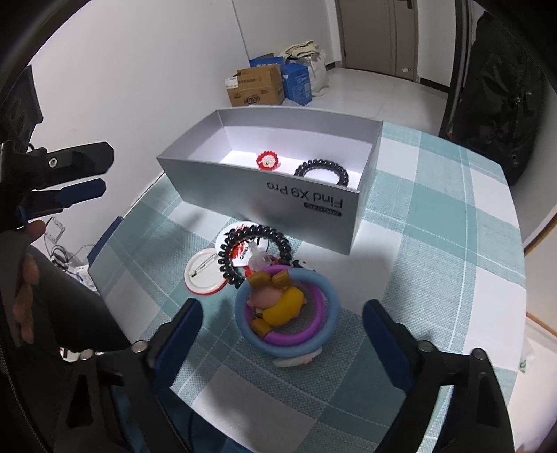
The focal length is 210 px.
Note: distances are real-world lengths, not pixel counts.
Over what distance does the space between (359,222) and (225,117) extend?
0.19 m

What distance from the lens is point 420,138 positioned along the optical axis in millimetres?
221

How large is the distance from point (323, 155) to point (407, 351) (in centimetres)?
18.6

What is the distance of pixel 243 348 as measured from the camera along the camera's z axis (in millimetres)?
125

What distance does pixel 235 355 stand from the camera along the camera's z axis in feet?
0.40

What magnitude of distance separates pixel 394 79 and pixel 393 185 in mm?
2279

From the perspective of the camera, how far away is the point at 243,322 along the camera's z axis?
0.12m

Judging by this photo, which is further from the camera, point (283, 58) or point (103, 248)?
point (283, 58)

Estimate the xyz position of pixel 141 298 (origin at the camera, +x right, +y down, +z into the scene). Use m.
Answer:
(-0.127, 0.051, 0.156)

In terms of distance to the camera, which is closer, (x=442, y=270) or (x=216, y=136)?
(x=442, y=270)

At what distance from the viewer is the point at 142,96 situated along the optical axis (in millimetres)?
618

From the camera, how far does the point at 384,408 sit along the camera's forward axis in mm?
88

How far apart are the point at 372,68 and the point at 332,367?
8.588 feet

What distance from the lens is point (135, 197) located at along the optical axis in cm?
82.8

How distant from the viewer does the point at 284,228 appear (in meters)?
0.16

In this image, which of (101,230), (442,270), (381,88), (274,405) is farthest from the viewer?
(381,88)

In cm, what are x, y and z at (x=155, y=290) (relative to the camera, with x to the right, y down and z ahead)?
(-11.1, 4.2, 15.9)

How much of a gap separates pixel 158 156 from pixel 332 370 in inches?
8.69

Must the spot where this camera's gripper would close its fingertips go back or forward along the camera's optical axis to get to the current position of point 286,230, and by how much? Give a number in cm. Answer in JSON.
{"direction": "forward", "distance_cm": 3.3}

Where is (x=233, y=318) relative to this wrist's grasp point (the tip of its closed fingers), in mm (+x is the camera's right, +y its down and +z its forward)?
(-35, 16, 8)

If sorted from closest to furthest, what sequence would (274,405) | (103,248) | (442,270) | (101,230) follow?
(274,405) < (442,270) < (103,248) < (101,230)

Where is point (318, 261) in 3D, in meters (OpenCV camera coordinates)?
(0.025, 0.014, 0.152)

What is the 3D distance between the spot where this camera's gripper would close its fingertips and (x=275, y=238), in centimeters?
4.7

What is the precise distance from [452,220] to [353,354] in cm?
14.4

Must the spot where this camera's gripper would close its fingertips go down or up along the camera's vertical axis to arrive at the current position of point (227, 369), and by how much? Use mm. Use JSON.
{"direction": "down", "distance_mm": 46}

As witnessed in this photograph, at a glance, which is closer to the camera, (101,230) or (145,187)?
(101,230)

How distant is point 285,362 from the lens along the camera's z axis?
0.362 feet
